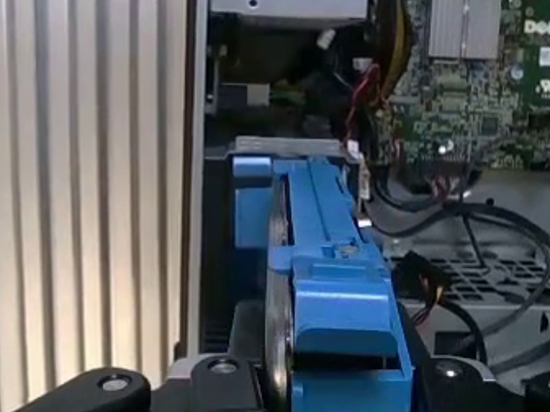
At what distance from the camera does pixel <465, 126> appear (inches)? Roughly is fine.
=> 16 inches
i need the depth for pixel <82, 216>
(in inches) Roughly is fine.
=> 17 inches
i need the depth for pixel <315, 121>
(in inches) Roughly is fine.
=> 14 inches
